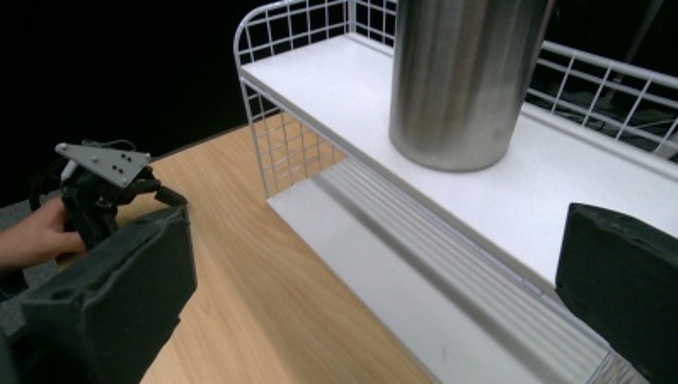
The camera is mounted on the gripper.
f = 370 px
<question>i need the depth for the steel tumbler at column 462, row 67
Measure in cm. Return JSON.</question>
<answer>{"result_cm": 20.2}</answer>
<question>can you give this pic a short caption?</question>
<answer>metal container on a white shelf</answer>
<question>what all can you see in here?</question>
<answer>a white wire-sided shelf, a shiny metal container, a wood-look tabletop, dark gripper jaws, and a hand by a black device with a grey metal plate.</answer>
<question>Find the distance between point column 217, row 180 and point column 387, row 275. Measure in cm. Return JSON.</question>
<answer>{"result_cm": 30.5}</answer>
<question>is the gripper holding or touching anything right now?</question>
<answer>no, its jaws are open and there's nothing held between them.</answer>
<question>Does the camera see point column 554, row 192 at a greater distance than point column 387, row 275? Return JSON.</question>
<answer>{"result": false}</answer>
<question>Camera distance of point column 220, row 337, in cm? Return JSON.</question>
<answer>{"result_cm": 38.0}</answer>
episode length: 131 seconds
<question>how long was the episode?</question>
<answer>131 seconds</answer>
